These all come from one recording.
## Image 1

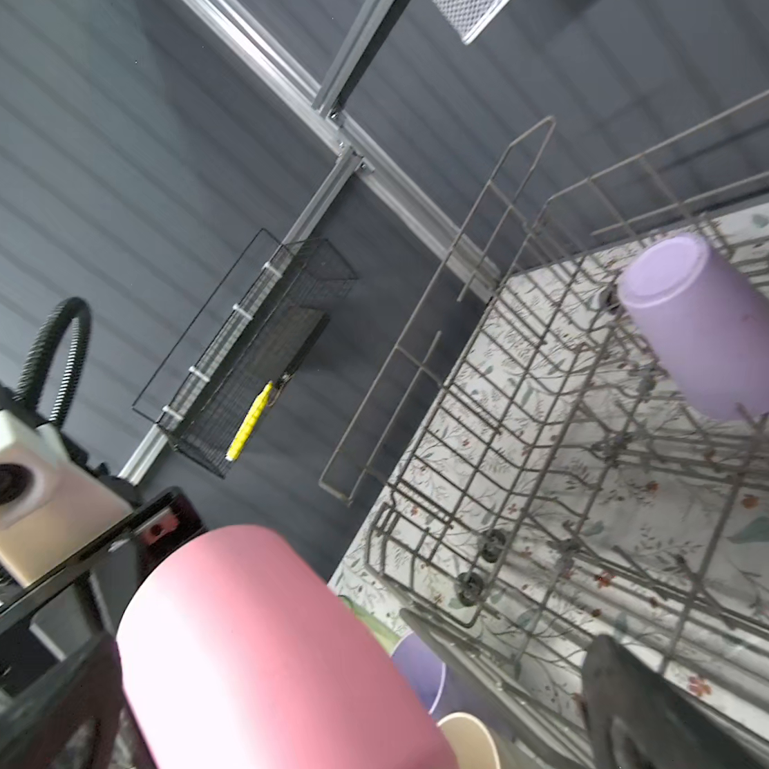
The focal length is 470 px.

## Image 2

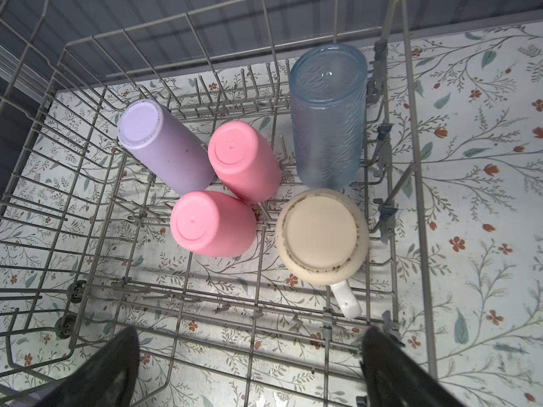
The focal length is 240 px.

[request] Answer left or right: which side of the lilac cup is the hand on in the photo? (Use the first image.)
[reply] left
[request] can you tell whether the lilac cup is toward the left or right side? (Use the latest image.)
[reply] left
